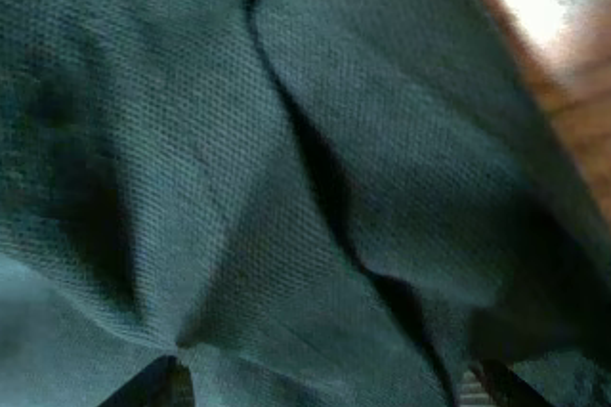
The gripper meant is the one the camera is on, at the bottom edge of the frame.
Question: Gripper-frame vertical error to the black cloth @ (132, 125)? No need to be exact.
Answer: Up 0.04 m.

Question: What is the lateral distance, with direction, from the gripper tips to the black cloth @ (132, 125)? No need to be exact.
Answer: Left 0.03 m.

